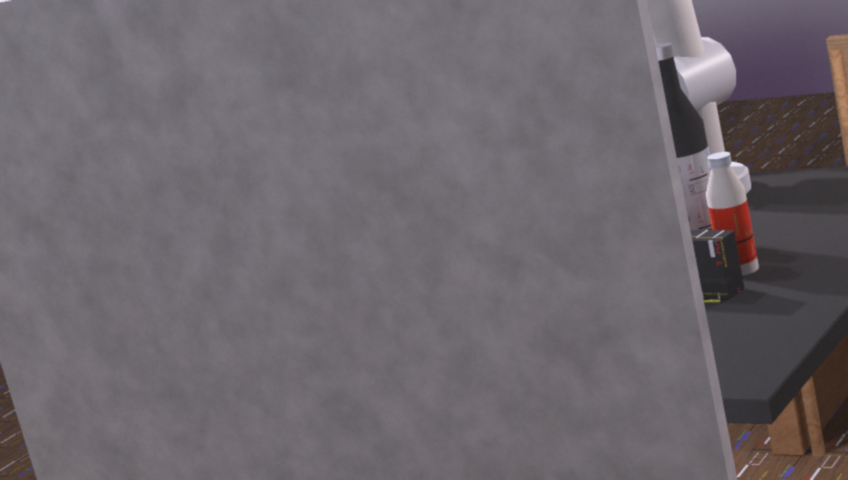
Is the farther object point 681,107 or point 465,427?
point 681,107

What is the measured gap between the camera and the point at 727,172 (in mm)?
2228

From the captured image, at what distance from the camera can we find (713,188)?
2.234m

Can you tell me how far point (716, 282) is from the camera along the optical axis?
2.181 metres

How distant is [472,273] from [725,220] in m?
0.554

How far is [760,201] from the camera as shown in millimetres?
2558

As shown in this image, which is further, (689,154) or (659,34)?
(659,34)

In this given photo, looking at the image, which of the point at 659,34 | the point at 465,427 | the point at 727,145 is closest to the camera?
the point at 465,427

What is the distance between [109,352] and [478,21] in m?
0.740

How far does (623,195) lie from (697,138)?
2.205 ft

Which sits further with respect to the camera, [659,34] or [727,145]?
[727,145]

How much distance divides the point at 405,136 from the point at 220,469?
0.567 m

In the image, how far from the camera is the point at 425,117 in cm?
176.8

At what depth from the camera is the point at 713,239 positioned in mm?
2166

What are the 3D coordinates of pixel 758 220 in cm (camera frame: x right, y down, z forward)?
(48.9, -2.9, 247.0)

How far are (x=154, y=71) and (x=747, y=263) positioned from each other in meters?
0.833

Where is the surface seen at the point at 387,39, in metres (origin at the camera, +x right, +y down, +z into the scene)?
(-0.038, -0.209, 1.759)

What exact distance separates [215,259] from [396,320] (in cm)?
25.2

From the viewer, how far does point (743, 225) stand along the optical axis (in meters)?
2.239

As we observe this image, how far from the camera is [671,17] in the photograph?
8.326ft

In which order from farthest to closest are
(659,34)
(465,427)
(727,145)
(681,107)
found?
1. (727,145)
2. (659,34)
3. (681,107)
4. (465,427)

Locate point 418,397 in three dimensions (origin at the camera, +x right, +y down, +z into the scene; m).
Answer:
(-0.006, 0.178, 1.908)

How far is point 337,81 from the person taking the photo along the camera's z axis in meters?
1.812
